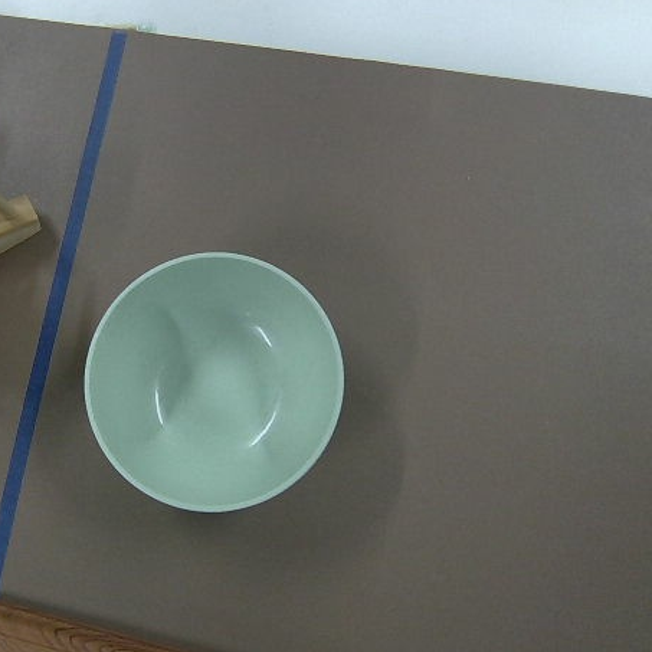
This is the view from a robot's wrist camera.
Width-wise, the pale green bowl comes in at 133 mm.
